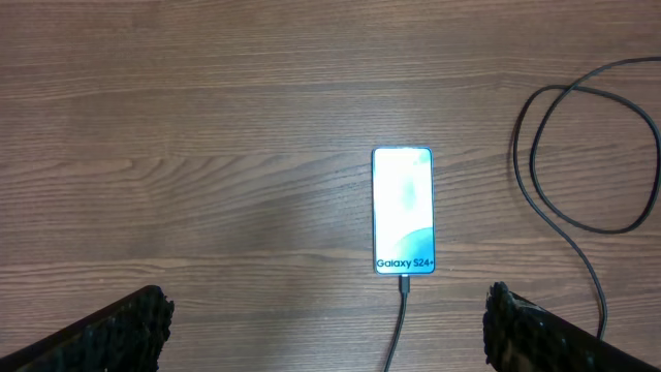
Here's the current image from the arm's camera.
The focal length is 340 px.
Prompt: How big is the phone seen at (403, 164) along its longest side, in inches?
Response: Somewhere around 6.1 inches.

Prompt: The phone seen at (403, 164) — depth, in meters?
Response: Looks like 0.419 meters.

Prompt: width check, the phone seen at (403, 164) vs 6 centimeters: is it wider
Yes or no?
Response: Yes

